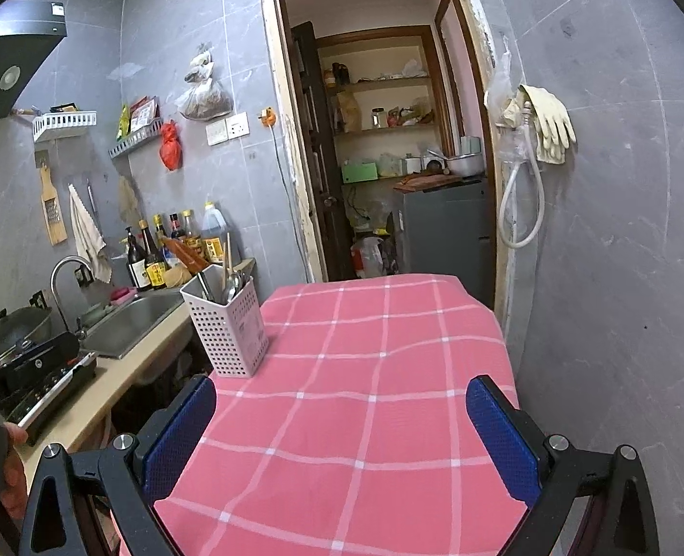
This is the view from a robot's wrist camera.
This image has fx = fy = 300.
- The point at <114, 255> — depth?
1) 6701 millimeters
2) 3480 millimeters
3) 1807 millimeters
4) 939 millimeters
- 4
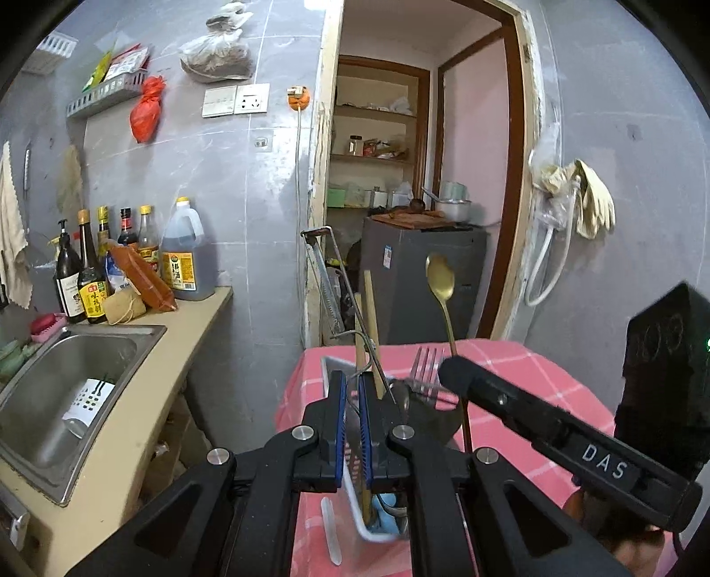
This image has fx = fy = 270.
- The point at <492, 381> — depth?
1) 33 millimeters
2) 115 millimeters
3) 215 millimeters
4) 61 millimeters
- 2
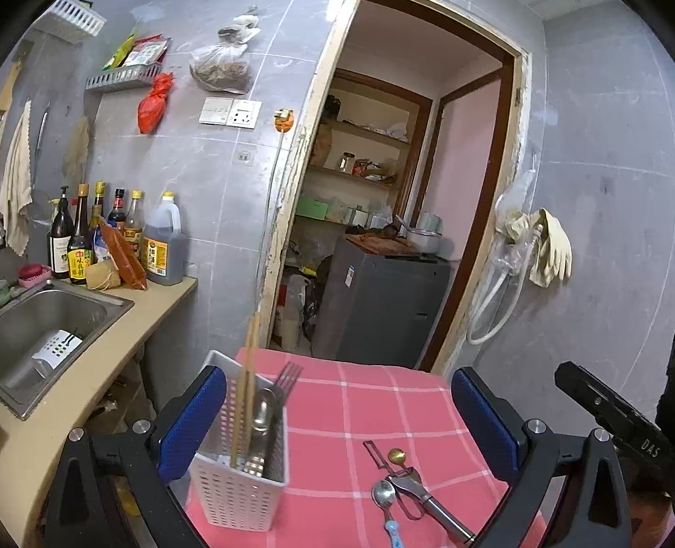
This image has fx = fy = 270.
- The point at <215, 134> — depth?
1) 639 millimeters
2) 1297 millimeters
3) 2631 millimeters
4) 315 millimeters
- 1
